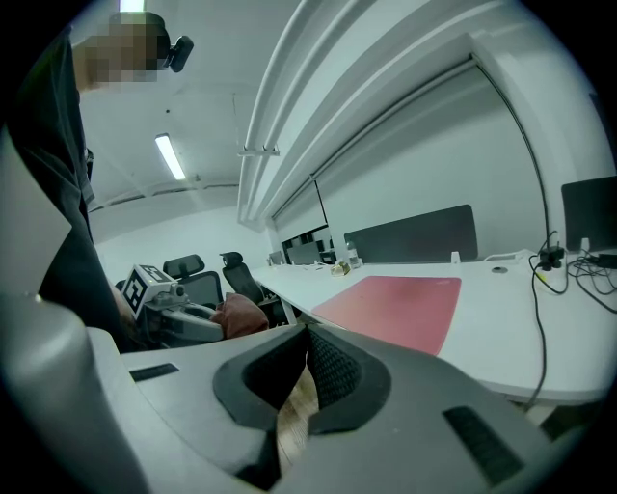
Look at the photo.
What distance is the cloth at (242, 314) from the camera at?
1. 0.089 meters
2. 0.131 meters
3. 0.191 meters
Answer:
3
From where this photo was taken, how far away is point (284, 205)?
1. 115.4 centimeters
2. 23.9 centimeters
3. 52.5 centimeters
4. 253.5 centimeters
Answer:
4
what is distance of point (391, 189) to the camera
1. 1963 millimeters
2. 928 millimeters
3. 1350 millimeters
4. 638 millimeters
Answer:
2
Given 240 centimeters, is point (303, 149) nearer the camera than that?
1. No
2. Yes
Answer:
2
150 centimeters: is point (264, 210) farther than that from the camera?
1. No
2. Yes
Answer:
2
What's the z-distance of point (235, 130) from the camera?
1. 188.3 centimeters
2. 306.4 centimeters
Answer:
1
